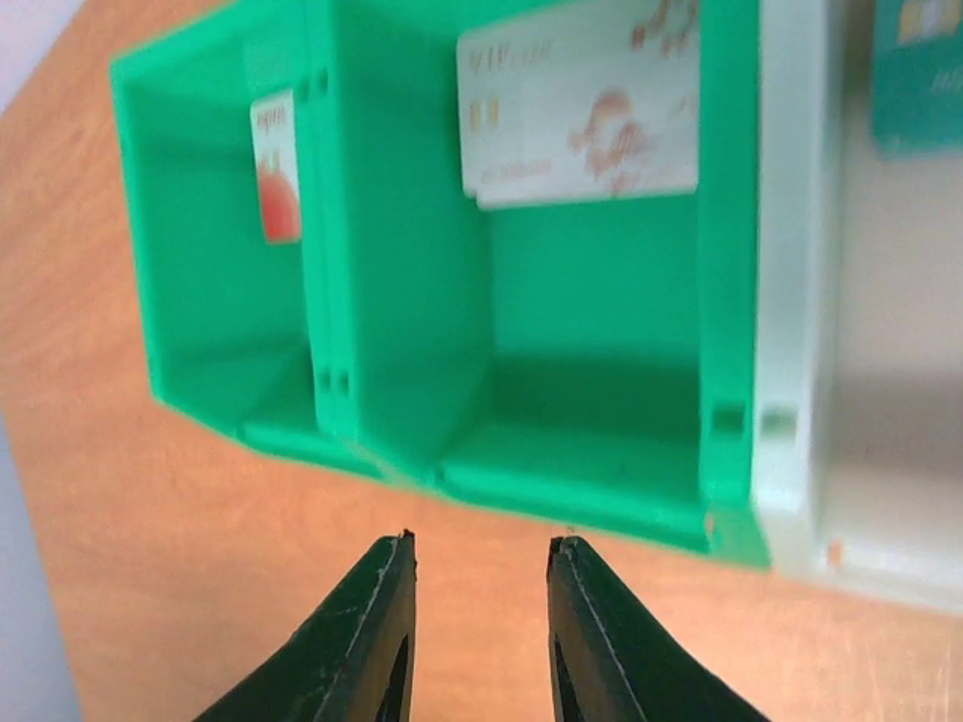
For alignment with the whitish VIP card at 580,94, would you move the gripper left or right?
right

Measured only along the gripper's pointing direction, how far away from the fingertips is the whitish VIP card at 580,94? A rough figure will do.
131 mm

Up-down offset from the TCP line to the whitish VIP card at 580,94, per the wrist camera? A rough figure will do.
66 mm up

